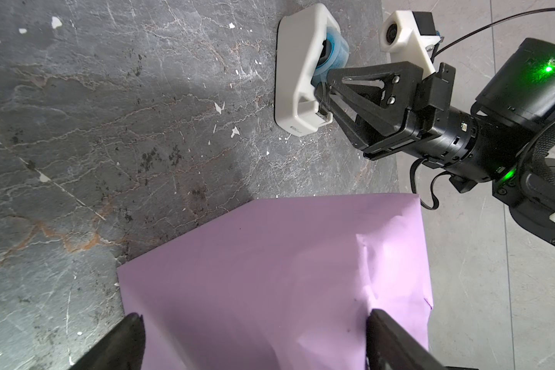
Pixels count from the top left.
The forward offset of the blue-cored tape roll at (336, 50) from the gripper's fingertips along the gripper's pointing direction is 0.22 m.
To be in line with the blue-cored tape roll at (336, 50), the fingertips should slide 0.08 m to the right.
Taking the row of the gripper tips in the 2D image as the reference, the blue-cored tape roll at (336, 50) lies above it.
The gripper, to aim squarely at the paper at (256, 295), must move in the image up.
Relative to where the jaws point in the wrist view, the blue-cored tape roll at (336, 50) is 0.08 m up.
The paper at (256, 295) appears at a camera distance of 0.09 m.
